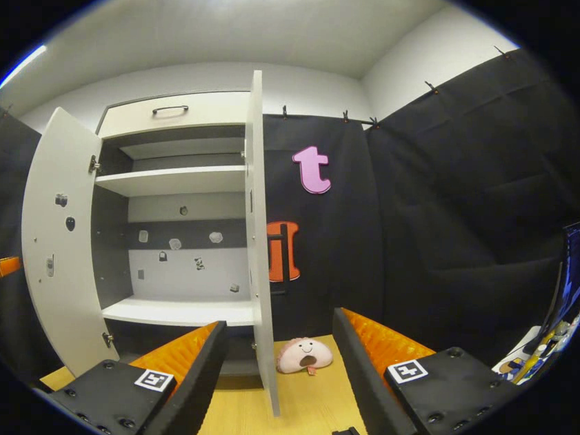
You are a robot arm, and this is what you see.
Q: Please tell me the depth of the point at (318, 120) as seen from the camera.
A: 123.4 cm.
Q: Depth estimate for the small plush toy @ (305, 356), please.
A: 66.2 cm.
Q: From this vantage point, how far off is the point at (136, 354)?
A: 48.8 cm.
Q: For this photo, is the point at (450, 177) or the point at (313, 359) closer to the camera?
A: The point at (313, 359).
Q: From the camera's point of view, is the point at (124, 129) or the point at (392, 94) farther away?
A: The point at (392, 94).
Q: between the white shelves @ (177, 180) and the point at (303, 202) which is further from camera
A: The point at (303, 202).
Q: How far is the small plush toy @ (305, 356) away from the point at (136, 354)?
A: 62.8 cm.
